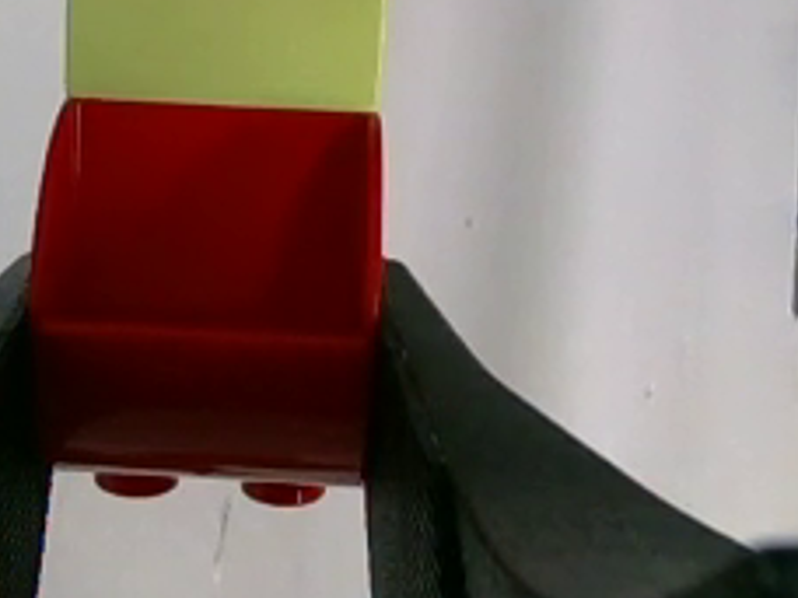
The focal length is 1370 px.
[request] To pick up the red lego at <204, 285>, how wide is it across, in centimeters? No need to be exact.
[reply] 3 cm
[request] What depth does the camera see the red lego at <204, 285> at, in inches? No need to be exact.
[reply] 5 in
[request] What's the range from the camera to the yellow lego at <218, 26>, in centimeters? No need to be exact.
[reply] 13 cm
